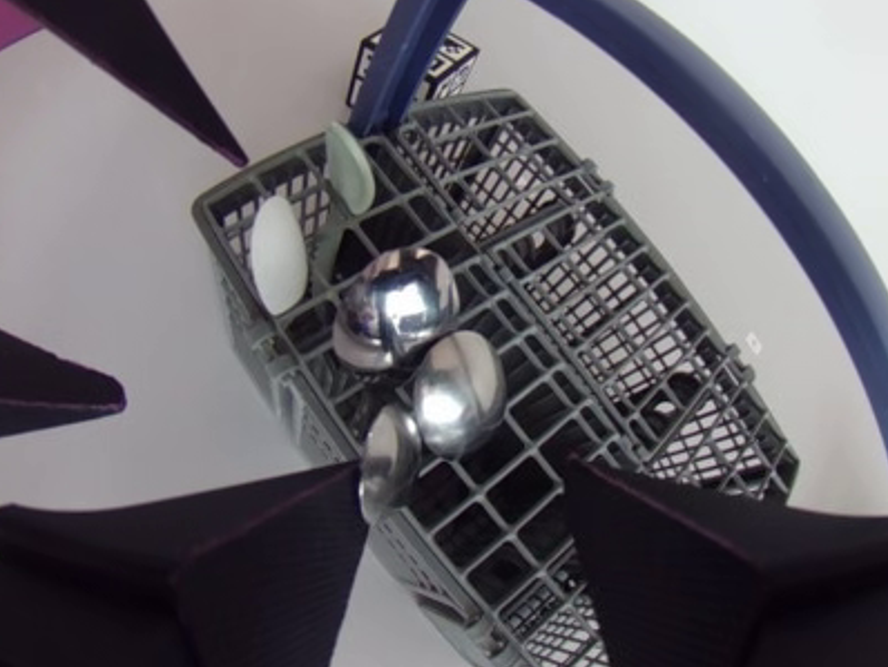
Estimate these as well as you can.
### Looking at this photo, what's the depth of the basket at pixel [634, 398]?
I'd estimate 0.169 m.

### Please work out how wide the shiny bowl at pixel [460, 384] is.
My estimate is 0.023 m.

